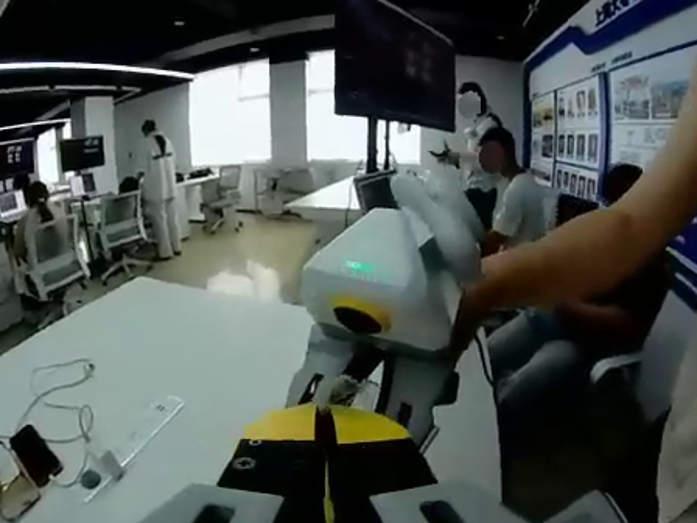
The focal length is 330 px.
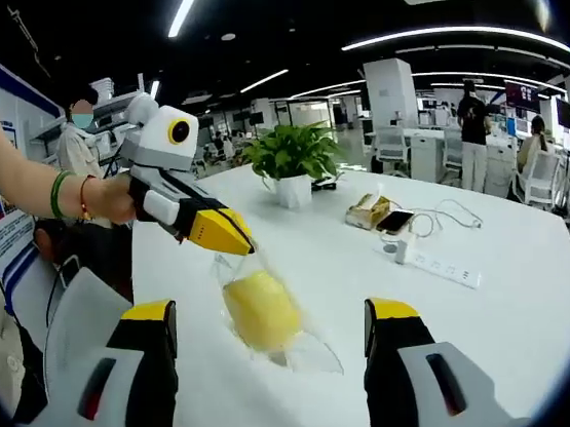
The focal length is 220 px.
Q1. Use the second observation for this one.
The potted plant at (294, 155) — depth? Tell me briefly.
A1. It's about 0.8 meters away.

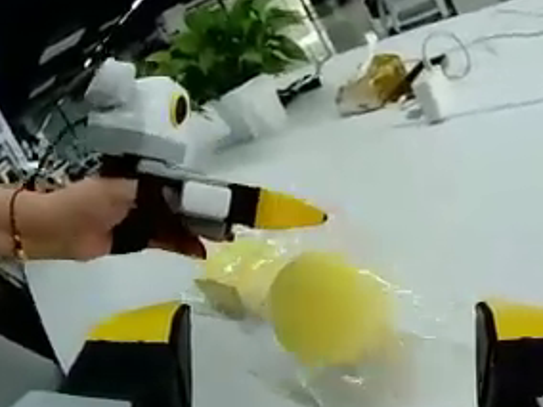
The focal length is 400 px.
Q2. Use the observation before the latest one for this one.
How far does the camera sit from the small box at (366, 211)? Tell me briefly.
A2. It's about 0.6 meters away.

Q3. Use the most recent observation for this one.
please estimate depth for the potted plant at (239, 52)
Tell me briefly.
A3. 0.8 meters.

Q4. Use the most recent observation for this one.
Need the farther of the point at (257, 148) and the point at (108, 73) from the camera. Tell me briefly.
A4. The point at (257, 148) is the more distant one.

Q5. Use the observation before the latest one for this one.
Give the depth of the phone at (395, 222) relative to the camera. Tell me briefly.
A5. The phone at (395, 222) sits about 0.6 meters away.

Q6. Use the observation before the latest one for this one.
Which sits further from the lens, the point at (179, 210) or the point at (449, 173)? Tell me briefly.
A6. the point at (449, 173)

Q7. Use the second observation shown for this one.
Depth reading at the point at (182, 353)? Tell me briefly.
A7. About 0.3 meters.

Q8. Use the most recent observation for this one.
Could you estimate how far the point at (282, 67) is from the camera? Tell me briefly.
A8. I'd say 0.9 meters.

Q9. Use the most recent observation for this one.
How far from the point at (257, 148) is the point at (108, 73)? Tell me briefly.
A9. About 0.6 meters apart.

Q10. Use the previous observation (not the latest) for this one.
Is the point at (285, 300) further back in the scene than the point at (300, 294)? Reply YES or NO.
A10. NO

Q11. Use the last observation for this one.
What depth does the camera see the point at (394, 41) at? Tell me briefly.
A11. I'd estimate 1.1 meters.

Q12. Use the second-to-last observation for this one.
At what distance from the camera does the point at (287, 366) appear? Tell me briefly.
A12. It's roughly 0.3 meters from the lens.

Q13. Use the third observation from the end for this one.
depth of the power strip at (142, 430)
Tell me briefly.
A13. Around 0.5 meters.

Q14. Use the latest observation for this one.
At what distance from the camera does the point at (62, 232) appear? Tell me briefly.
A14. It's roughly 0.3 meters from the lens.

